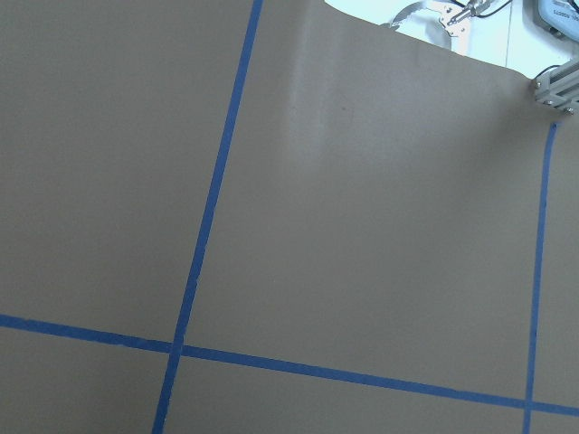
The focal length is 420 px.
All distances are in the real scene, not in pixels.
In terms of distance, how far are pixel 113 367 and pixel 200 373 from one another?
78 millimetres

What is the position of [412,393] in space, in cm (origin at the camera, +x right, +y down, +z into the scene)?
(13.1, 18.6, 44.8)

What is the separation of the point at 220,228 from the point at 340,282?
0.454 ft

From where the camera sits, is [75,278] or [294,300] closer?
[75,278]

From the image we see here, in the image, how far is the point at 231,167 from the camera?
0.434 metres

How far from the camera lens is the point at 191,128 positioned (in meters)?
0.430

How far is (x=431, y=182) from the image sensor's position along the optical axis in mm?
489

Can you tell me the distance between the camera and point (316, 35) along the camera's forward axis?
478 mm

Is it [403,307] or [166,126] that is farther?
[403,307]

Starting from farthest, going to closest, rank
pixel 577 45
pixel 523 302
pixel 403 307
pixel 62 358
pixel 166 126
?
1. pixel 577 45
2. pixel 523 302
3. pixel 403 307
4. pixel 166 126
5. pixel 62 358

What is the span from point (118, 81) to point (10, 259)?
19.6 cm

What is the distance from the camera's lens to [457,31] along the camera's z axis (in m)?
0.646

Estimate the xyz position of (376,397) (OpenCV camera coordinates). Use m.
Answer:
(0.090, 0.185, 0.438)

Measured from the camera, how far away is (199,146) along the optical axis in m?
0.429

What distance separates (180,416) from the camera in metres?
0.389

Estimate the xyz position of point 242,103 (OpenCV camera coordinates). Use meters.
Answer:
(-0.051, -0.123, 0.446)

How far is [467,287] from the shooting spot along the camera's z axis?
482 millimetres

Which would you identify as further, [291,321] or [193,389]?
[291,321]

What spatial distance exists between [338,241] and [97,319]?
0.812 ft

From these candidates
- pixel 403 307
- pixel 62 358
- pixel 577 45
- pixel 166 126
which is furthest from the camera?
pixel 577 45

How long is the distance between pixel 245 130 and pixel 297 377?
0.258 meters

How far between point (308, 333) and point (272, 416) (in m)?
0.086

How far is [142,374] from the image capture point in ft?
1.268
